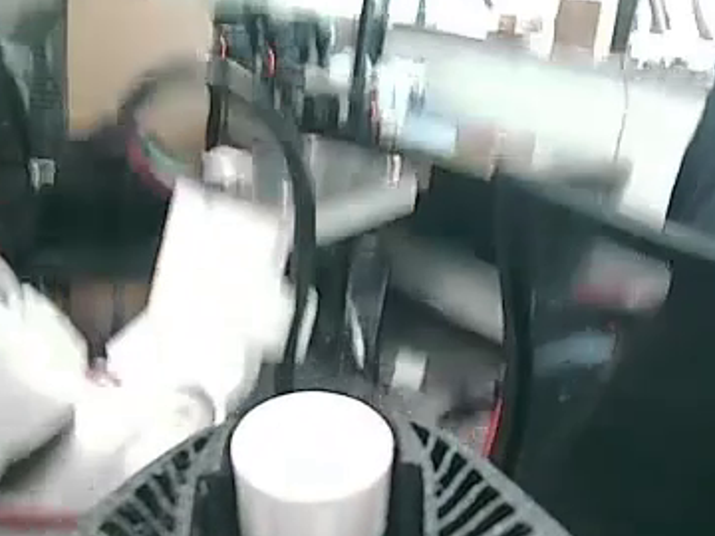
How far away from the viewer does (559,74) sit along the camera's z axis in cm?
219.9

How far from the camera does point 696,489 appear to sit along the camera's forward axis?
2.349 ft

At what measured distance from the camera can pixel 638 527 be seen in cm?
76.2

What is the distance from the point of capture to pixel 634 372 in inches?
28.89

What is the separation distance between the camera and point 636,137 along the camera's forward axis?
6.886 ft

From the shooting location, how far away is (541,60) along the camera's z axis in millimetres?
2231

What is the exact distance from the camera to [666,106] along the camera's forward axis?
205.4 centimetres

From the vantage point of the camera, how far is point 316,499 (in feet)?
0.362

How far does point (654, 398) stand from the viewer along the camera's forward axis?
72.1cm
